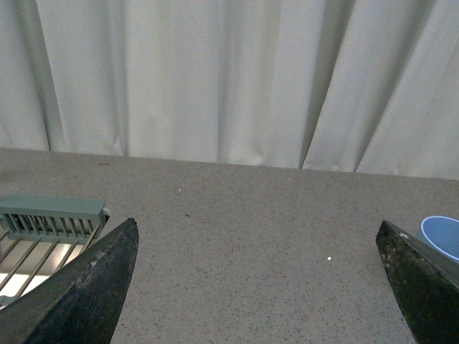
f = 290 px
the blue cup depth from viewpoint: 39.2 cm
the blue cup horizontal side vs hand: right
